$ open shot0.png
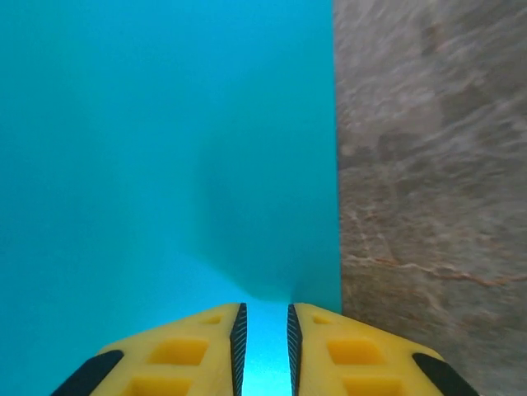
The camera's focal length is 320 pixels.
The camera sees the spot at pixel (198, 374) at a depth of 56 mm.
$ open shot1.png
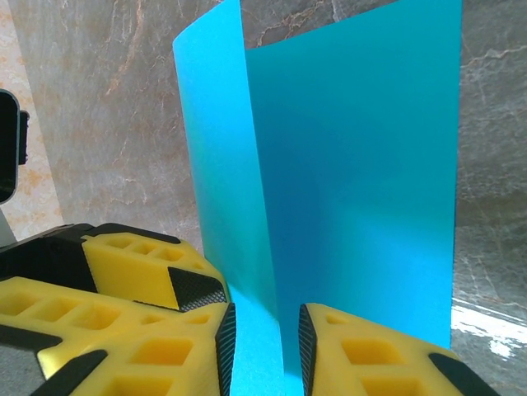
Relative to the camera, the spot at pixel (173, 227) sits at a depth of 247 mm.
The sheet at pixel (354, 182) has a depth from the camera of 119 mm.
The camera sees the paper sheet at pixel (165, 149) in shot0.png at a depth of 91 mm.
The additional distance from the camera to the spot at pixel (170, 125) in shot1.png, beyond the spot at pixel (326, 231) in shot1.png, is 84 mm.
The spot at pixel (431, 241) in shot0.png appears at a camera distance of 67 mm.
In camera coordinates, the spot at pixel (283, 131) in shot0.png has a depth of 73 mm.
